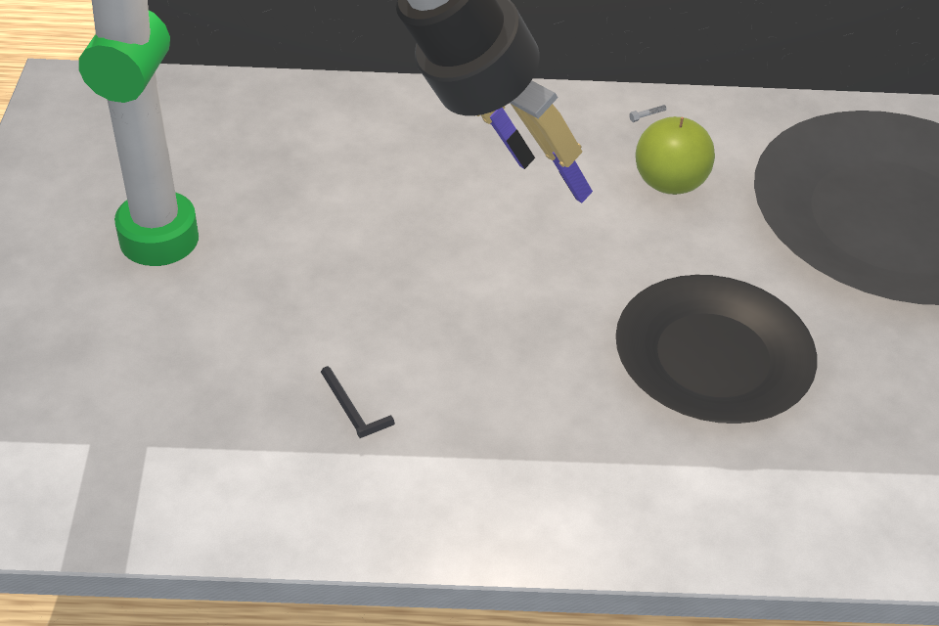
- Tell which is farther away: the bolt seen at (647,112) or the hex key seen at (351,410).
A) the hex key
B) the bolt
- B
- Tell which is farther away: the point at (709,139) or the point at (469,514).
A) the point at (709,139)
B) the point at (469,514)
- A
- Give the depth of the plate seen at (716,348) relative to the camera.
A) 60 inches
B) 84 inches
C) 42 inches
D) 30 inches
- C
